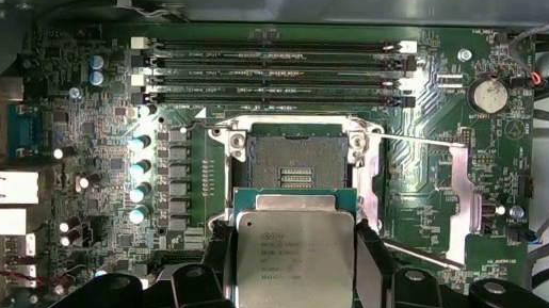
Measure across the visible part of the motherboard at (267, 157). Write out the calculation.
Physical size ≈ 28.4 cm
Endpoints: (52, 164), (530, 149)
Size in the image = √((530 − 52)² + (164 − 149)²) = 478 px
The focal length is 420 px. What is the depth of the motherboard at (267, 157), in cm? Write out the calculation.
Distance = focal length × physical size / size in the image = 420 × 28.4 / 478 = 25.0 cm
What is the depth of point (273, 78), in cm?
24.6
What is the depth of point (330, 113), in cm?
24.9
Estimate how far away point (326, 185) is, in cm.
24.9
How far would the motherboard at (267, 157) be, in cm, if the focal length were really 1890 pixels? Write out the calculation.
Distance = focal length × physical size / size in the image = 1890 × 28.4 / 478 = 112.3 cm
